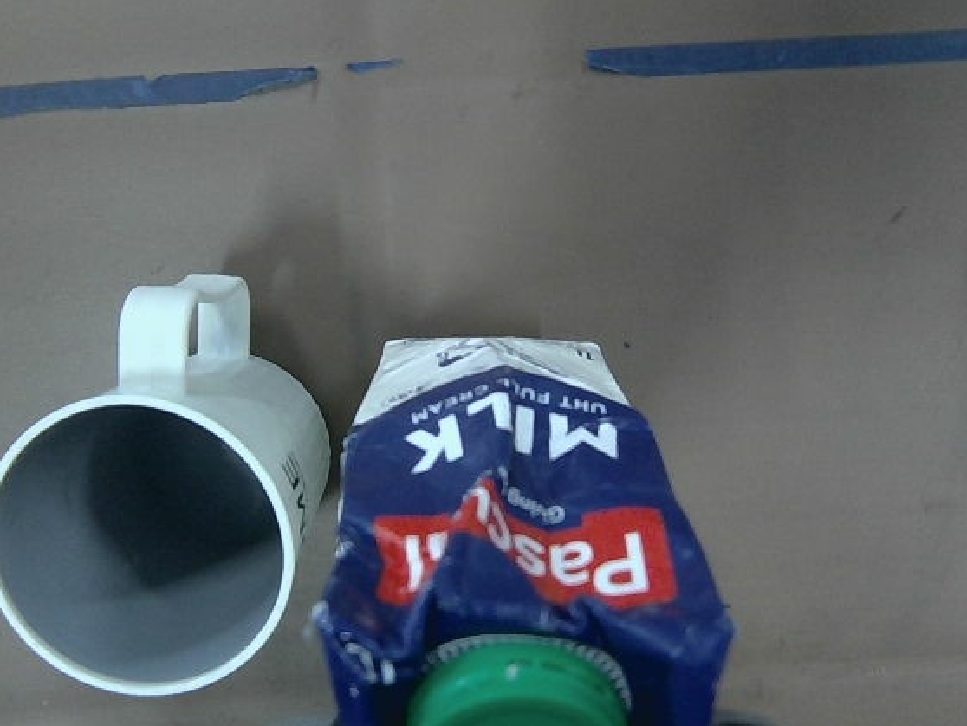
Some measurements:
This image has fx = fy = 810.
forward distance from the fingertips along the gripper's axis to the cup (cm):
11.8
the cup left or right of hand:
left
